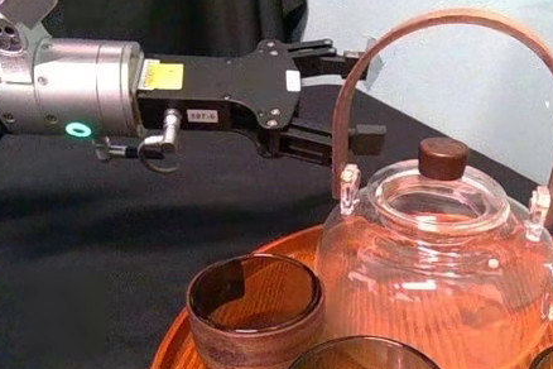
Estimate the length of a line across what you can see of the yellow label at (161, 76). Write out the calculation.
Actual span ≈ 2.5 cm
Edge pixels: (143, 74), (183, 79)
Apparent span = √((183 − 143)² + (79 − 74)²) = 40 px
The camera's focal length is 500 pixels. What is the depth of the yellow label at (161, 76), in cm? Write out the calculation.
Distance from the camera = focal length × actual span ÷ apparent span = 500 × 2.5 ÷ 40 = 31.2 cm
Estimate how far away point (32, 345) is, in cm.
31.3
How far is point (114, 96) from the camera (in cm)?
29.4
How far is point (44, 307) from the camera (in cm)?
34.5
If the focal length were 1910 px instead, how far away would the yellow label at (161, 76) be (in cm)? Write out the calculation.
Distance from the camera = focal length × actual span ÷ apparent span = 1910 × 2.5 ÷ 40 = 119.4 cm
